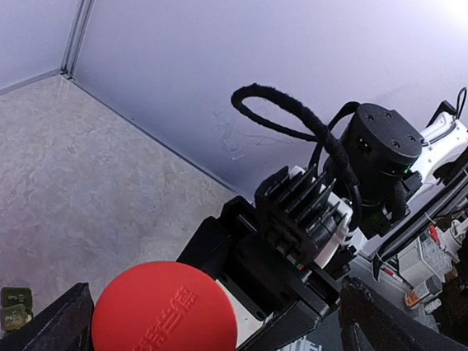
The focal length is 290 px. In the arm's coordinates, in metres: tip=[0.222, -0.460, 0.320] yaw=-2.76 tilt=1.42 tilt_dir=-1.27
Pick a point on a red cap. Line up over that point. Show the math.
Red cap: pixel (164, 307)
Going straight down, the gripper lands at: (217, 300)
Gap right in the image ≈ -0.017 m
Gap up in the image ≈ -0.006 m
Image right, in the arm's axes = (cos(yaw), sin(yaw)) = (cos(-2.76), sin(-2.76)) = (-0.928, -0.372)
Image up, in the arm's axes = (-sin(yaw), cos(yaw)) = (0.372, -0.928)
Move = gap right · image right + gap up · image up = -0.017 · (-0.928, -0.372) + (-0.006) · (0.372, -0.928) = (0.014, 0.012) m
Target = tip + move = (0.222, -0.460) + (0.014, 0.012) = (0.236, -0.448) m
Length of the move = √(0.014² + 0.012²) = 0.018 m
Lined up before the move (within 0.02 m)? 0.018 < 0.02, so yes
